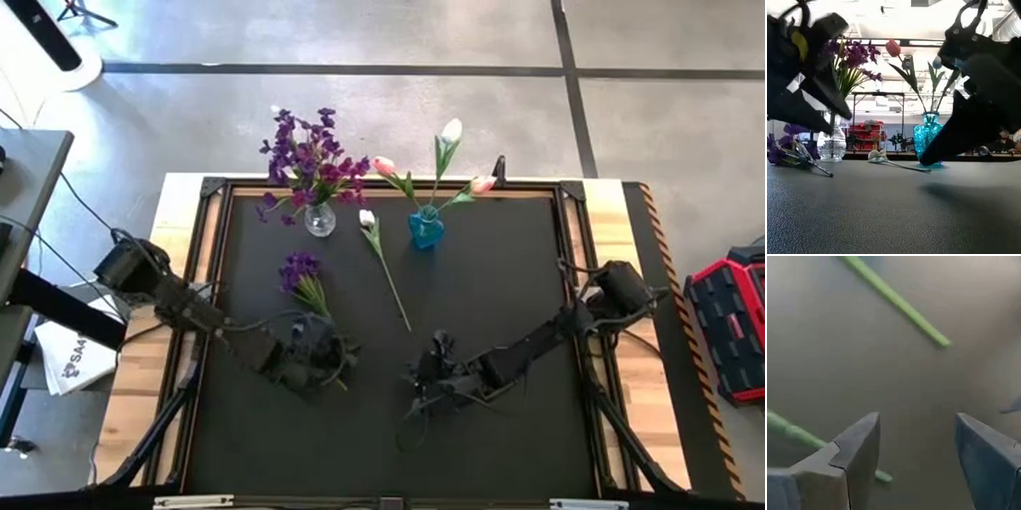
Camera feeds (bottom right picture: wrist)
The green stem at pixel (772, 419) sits 95 millimetres from the gripper's fingertips.
